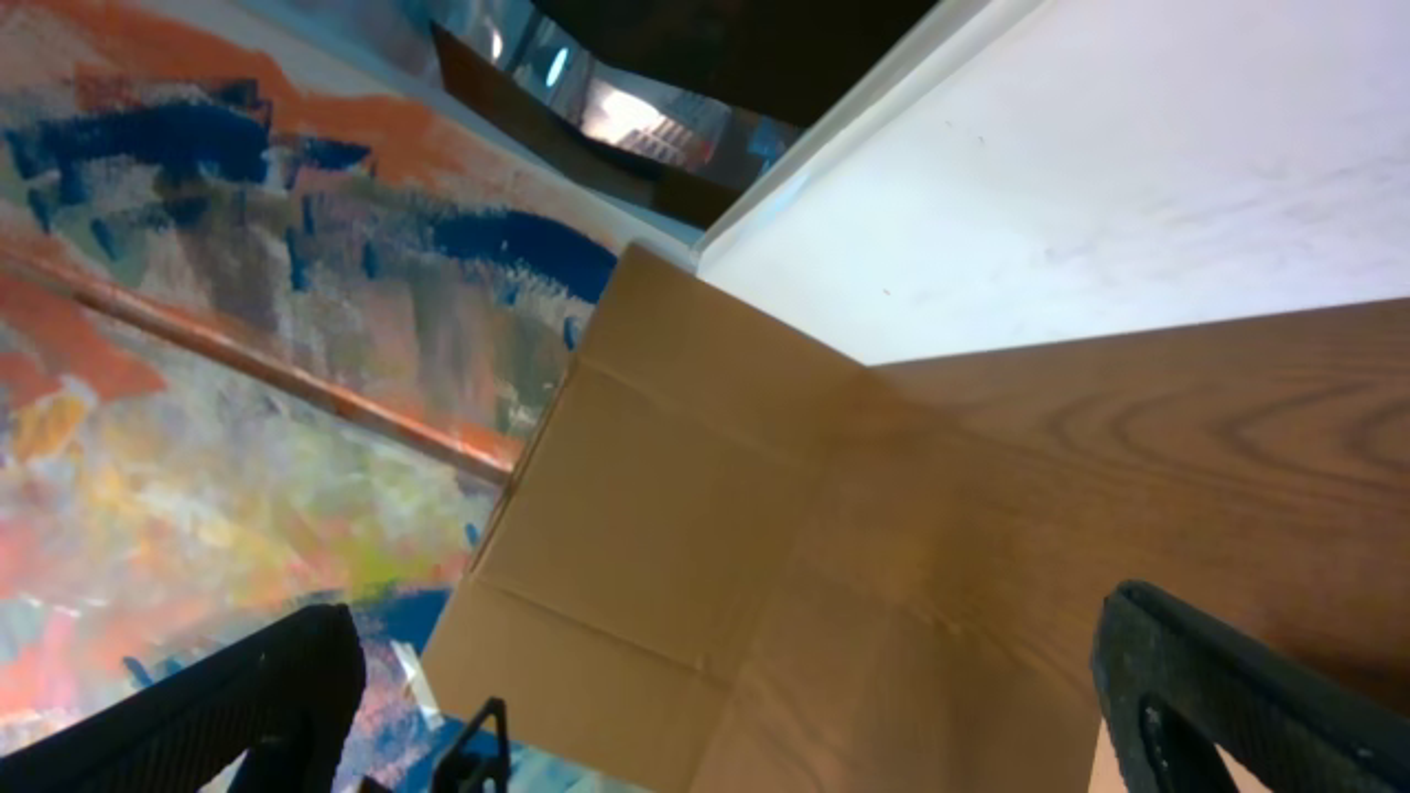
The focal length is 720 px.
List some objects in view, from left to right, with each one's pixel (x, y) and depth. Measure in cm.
1. colorful abstract painting: [377, 250]; 112.4 cm
2. brown cardboard box: [730, 551]; 123.3 cm

